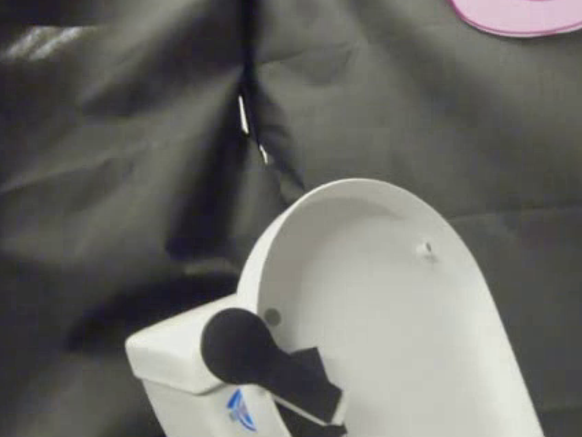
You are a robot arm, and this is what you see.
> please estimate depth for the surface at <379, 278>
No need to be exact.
42 centimeters
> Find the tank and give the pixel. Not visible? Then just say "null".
<177, 362>
